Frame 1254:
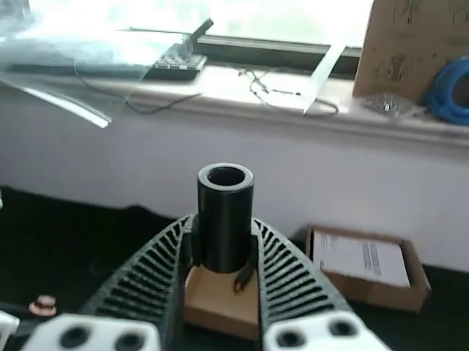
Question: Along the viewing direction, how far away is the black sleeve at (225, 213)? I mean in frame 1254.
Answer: 11.7 centimeters

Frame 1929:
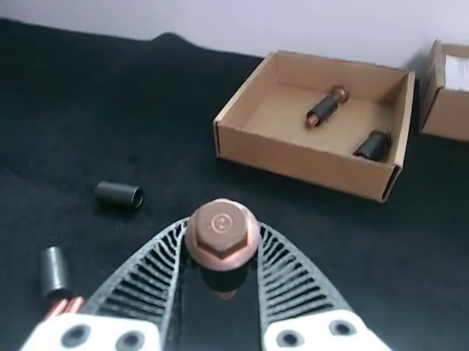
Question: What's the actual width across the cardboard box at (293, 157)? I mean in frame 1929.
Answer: 15.2 centimeters

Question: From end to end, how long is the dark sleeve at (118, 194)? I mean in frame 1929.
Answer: 3.7 centimeters

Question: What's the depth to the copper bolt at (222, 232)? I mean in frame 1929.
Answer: 11.0 centimeters

